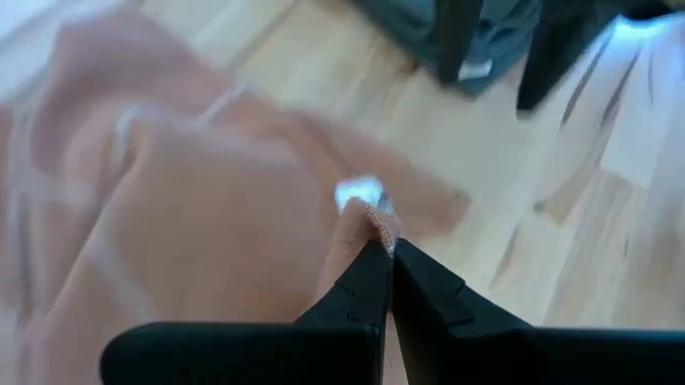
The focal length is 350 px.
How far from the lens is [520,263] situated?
25.9 cm

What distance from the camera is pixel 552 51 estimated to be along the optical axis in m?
0.179

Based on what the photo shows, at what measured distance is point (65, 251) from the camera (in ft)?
0.763

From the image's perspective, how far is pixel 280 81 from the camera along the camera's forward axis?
0.295m

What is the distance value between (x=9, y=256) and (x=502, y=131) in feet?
1.241

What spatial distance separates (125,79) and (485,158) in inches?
11.95

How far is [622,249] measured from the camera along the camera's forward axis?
0.269 m

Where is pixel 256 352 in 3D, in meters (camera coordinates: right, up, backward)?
(-0.009, -0.016, -0.035)

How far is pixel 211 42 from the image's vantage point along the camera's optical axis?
0.302 m

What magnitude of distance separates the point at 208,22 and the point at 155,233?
195mm

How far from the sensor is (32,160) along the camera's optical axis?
0.827 ft

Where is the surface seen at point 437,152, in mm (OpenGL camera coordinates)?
(75, 36, -284)

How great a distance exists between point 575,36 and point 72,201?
12.89 inches

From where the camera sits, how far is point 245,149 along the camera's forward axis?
268 mm

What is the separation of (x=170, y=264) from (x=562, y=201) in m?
0.303

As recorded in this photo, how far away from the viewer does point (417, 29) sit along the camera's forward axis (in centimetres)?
31.6

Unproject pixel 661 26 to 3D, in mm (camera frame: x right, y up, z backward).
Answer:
(328, 176, -356)

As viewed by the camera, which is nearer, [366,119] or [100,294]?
[100,294]

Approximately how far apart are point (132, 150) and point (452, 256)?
250 millimetres
